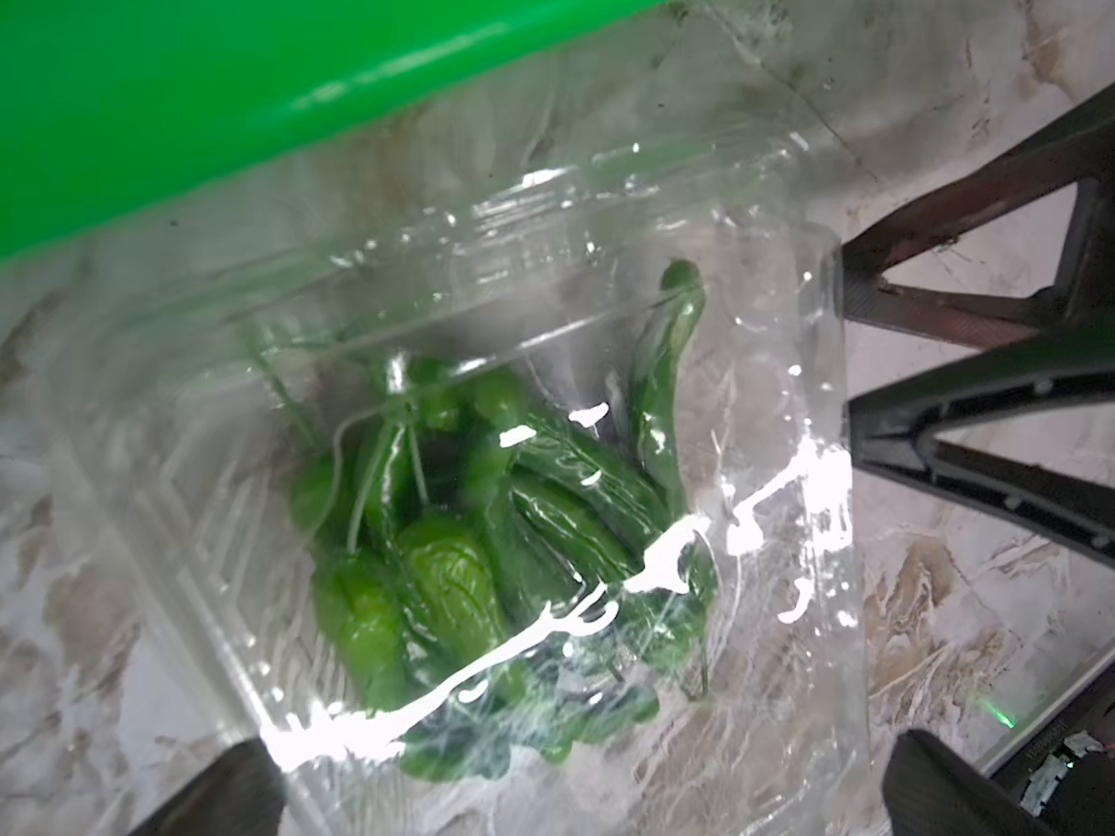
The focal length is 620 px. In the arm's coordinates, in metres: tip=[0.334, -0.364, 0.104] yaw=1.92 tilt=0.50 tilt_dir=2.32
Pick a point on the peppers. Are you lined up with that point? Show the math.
Peppers: at (443, 570)
Spot straight below the gripper: (474, 571)
Error right in the image ~ -0.007 m
Error up in the image ~ 0.001 m
Image right, in the arm's axes = (cos(yaw), sin(yaw)) = (cos(1.92), sin(1.92)) = (-0.342, 0.940)
Image up, in the arm's axes = (-sin(yaw), cos(yaw)) = (-0.940, -0.342)
Move = error right * image right + error up * image up = -0.007 * (-0.342, 0.940) + 0.001 * (-0.940, -0.342) = (0.001, -0.007) m
Target = tip + move = (0.334, -0.364) + (0.001, -0.007) = (0.335, -0.371) m
Length of the move = sqrt(0.001**2 + (-0.007)**2) = 0.007 m
Lined up (within 0.02 m)? 0.007 < 0.02, so yes
